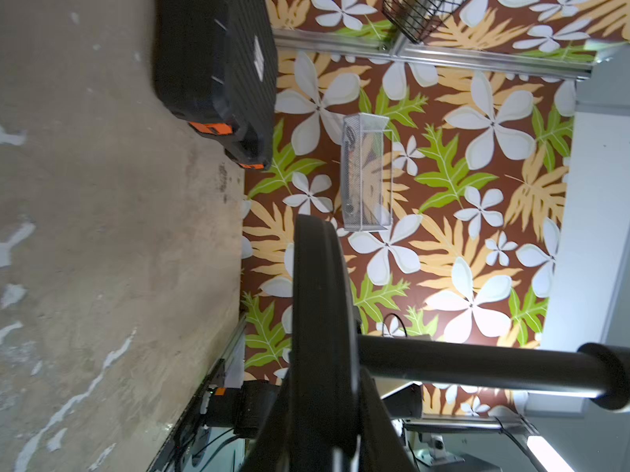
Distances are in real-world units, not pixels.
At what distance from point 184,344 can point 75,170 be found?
1.012ft

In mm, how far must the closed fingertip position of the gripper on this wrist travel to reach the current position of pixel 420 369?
39

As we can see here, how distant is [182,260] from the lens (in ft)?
1.366

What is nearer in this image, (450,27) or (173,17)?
(173,17)

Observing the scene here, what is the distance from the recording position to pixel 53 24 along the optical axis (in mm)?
201

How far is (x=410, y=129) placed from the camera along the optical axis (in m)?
0.742

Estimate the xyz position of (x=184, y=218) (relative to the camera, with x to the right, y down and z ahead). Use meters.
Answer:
(-0.195, -0.026, 0.413)

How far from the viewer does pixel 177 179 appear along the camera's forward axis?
385 mm

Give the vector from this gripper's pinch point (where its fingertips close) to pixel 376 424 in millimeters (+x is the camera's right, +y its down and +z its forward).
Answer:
(10, -4, -28)

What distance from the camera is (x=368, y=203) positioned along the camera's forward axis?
756 millimetres

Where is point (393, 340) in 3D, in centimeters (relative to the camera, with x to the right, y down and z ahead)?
(3.3, 4.1, 11.0)

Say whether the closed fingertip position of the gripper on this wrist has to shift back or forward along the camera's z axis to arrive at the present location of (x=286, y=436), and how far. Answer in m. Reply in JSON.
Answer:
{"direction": "back", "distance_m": 0.031}

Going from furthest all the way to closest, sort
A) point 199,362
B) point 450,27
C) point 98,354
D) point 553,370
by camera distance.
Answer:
point 450,27 > point 199,362 > point 98,354 > point 553,370

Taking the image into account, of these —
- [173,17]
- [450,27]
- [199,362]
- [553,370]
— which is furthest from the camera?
[450,27]

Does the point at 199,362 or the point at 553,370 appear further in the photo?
the point at 199,362

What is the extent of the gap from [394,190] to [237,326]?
0.572 m

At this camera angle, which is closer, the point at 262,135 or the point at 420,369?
the point at 420,369

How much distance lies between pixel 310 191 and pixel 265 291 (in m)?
0.311

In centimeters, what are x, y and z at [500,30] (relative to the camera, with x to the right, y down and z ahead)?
(44.0, -45.7, 59.5)

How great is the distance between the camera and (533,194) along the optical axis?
2.446 feet

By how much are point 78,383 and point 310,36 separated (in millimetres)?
795

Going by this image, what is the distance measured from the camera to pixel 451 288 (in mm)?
784

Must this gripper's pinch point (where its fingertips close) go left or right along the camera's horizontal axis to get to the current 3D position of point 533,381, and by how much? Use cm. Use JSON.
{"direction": "right", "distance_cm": 8.4}

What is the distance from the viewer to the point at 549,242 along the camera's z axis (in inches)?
29.81

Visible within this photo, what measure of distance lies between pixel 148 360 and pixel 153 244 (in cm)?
14.0

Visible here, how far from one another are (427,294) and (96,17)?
83.9 cm

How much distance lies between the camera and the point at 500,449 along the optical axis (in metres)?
0.823
